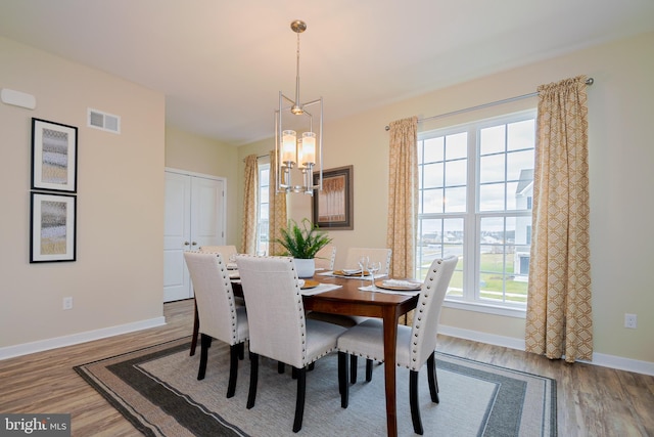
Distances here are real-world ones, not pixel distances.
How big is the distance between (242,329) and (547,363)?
2.51 m

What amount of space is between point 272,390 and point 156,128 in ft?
10.5

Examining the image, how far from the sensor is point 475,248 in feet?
11.1

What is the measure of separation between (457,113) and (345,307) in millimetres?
2646

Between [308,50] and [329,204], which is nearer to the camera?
[308,50]

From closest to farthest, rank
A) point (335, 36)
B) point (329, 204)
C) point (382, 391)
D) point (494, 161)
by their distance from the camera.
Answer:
1. point (382, 391)
2. point (335, 36)
3. point (494, 161)
4. point (329, 204)

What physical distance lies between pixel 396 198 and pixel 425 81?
129 centimetres

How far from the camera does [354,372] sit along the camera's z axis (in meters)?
2.30

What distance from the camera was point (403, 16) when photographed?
2.40 meters

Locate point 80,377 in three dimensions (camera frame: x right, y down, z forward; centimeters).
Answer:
(-185, 119, 238)

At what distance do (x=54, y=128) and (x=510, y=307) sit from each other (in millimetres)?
4715

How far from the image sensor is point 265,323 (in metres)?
1.88

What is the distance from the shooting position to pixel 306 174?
111 inches

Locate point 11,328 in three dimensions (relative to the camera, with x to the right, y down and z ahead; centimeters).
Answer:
(-274, 95, 275)

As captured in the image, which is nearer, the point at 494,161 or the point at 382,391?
the point at 382,391

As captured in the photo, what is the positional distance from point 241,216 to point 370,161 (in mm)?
2880

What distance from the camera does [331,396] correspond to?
2121mm

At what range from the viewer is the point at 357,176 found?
4207mm

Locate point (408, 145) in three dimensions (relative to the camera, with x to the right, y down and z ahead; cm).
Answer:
(94, -84, 368)

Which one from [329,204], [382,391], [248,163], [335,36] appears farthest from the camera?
[248,163]

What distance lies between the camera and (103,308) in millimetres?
3314

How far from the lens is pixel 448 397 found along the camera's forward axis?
2.12 meters
